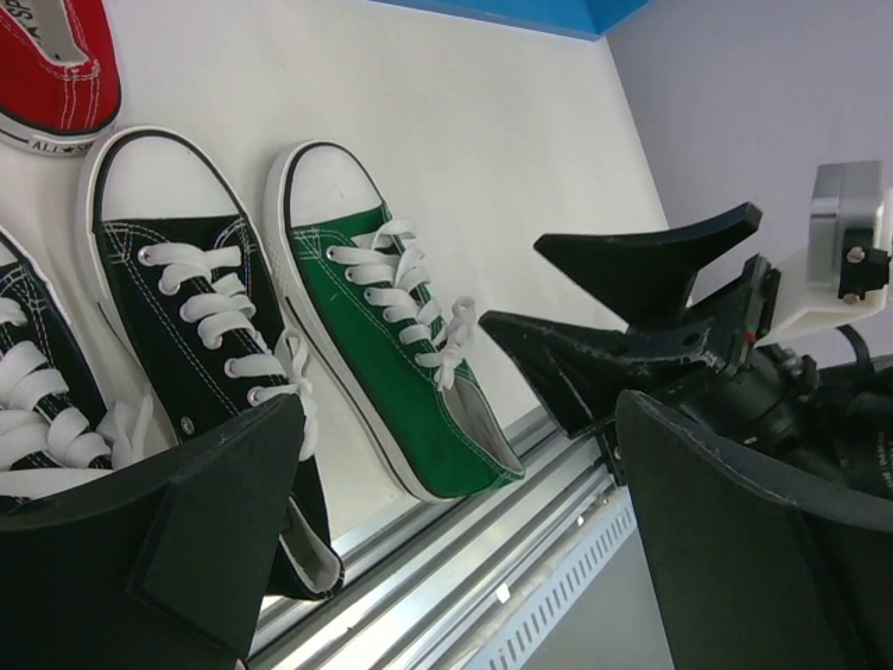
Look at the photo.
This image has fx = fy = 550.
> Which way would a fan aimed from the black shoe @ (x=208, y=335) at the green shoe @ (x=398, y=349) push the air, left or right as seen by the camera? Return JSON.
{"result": "right"}
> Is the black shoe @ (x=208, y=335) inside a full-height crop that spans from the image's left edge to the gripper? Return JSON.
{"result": "yes"}
